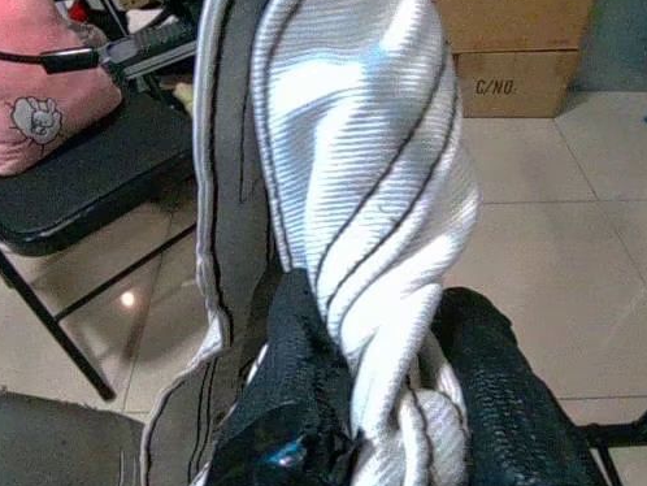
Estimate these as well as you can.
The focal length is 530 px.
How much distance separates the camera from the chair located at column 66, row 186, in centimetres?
87.7
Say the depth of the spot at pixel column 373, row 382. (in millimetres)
64
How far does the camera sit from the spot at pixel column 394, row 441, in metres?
0.061
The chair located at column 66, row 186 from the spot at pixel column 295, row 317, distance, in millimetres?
911
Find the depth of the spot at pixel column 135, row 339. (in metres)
1.152
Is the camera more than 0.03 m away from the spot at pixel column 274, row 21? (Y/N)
Y.
